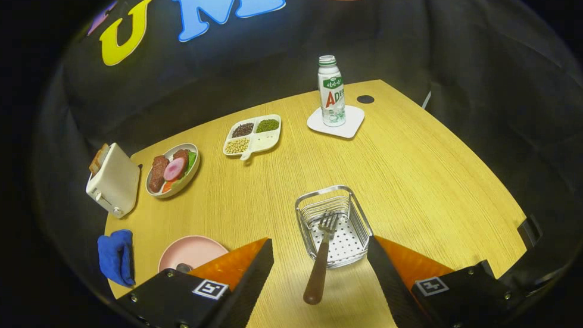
Give me the range from the camera to the surface at (365, 236). -> 23.5 cm
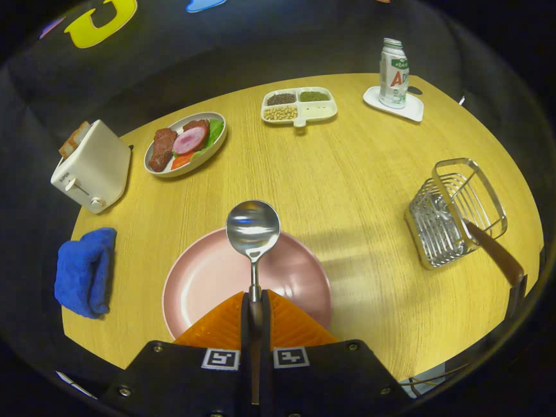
Give me the range from the camera to the surface at (148, 120). -> 57.4 cm
